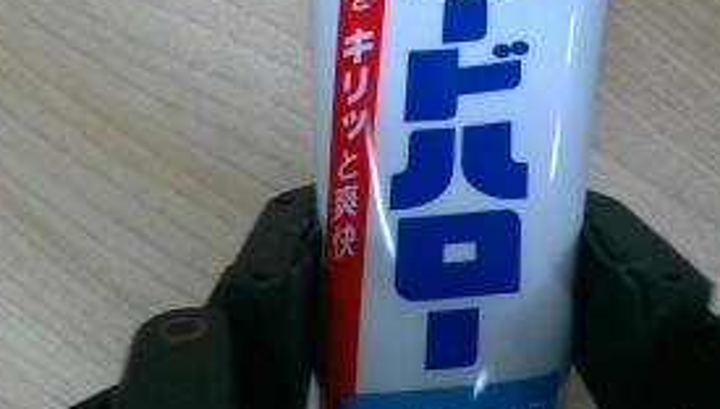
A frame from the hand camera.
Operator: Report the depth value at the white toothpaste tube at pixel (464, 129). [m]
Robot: 0.083
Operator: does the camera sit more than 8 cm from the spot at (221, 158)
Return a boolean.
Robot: True
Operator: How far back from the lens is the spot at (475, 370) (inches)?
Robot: 3.0
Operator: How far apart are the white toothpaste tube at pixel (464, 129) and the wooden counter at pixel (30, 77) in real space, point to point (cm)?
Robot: 9.2
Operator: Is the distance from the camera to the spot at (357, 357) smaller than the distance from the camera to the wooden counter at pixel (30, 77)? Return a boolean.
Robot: True
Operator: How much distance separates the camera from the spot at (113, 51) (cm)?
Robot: 11.8
